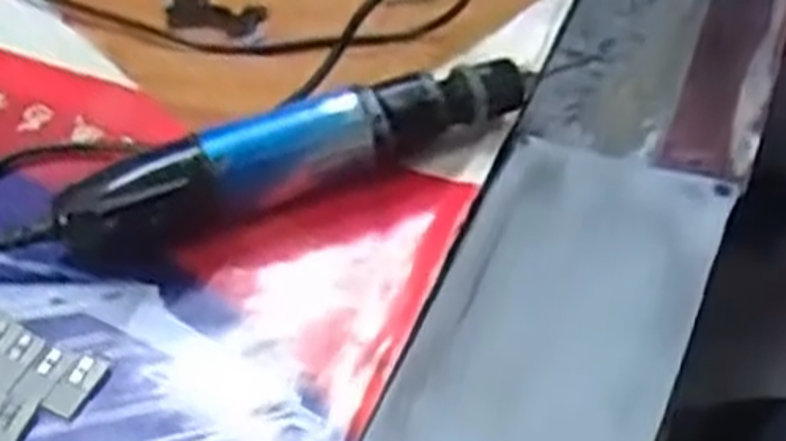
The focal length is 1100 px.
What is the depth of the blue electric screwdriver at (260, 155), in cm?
46.8
